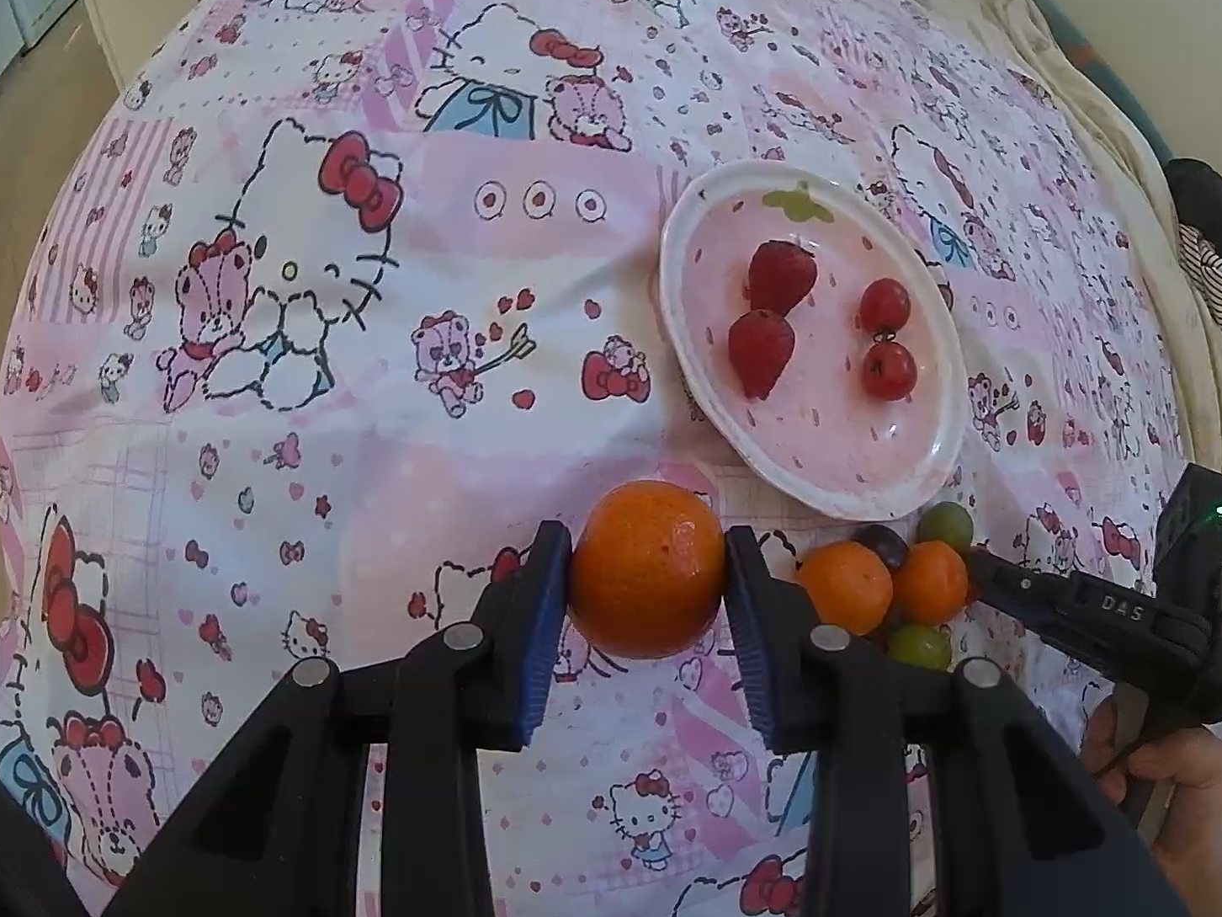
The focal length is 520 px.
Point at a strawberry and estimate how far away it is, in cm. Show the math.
Pixel: (759, 337)
Endpoints: (739, 379), (776, 314)
Span in pixels = sqrt((776 - 739)**2 + (379 - 314)**2) = 75 px
True span ~ 3.4 cm
Depth = focal length * true span / span in pixels = 520 * 3.4 / 75 = 23.6 cm
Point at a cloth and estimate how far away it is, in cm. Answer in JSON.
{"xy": [226, 523], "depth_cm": 12.4}
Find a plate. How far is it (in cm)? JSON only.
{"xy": [852, 455], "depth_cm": 24.7}
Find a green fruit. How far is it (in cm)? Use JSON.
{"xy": [918, 645], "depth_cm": 19.4}
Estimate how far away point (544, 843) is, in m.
0.13
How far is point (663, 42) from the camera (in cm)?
28.7
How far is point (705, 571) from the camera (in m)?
0.11
